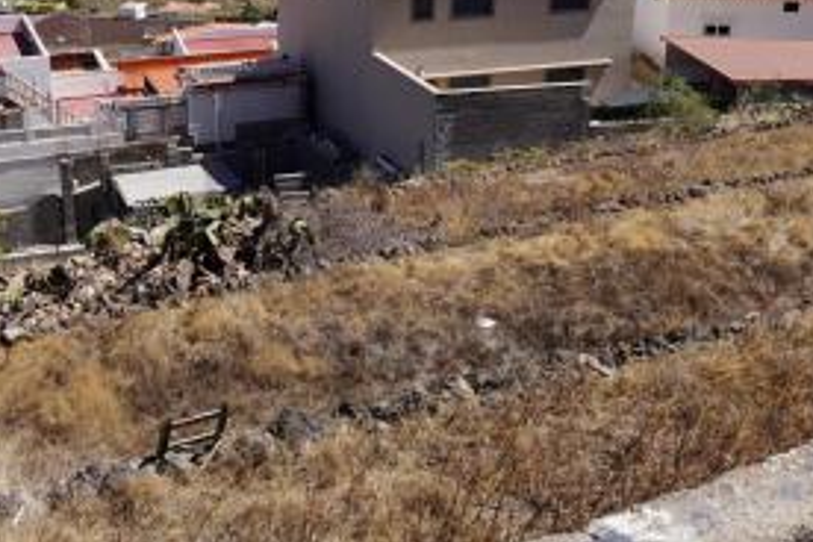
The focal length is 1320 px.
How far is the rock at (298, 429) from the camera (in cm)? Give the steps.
Endpoints: (266, 427), (324, 427)
Actual size ≈ 32.0 cm
Size in pixels = 324 − 266 = 58 px
Distance = focal length × actual size ÷ size in pixels = 1320 × 32.0 ÷ 58 = 728.3 cm
